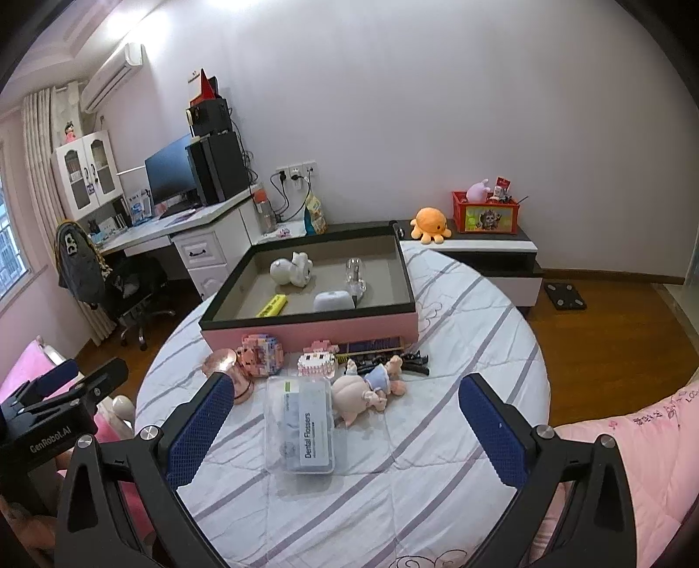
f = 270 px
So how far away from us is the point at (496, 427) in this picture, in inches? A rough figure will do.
approximately 3 inches

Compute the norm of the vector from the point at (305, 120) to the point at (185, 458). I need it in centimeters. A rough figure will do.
approximately 153 centimeters

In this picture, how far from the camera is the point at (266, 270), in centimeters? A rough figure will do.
approximately 51 centimeters

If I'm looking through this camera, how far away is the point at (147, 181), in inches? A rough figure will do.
approximately 62 inches

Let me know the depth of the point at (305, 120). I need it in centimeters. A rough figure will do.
approximately 120 centimeters

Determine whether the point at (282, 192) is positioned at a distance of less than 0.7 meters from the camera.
no

